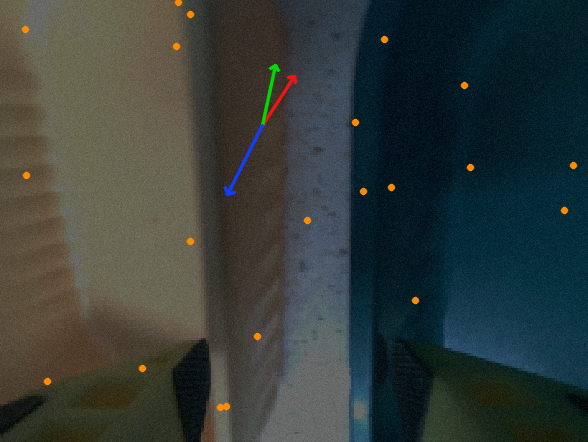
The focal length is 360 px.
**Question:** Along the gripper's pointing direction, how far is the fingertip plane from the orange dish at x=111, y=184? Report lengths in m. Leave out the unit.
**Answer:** 0.110

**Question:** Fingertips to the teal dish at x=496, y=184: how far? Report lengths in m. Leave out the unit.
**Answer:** 0.082

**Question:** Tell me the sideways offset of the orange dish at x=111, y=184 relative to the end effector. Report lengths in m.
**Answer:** left: 0.099

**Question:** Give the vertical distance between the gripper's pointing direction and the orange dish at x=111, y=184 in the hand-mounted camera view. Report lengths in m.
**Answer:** up: 0.008

